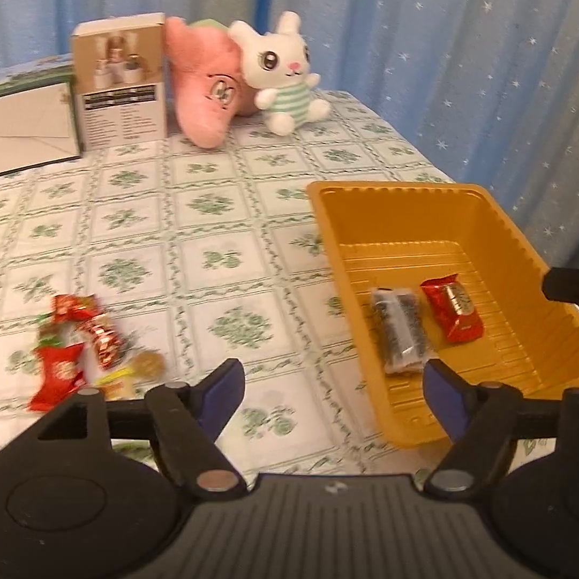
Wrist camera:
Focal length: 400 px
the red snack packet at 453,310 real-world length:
2.6 inches
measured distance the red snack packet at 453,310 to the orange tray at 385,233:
5.1 inches
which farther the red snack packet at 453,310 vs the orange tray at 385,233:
The orange tray
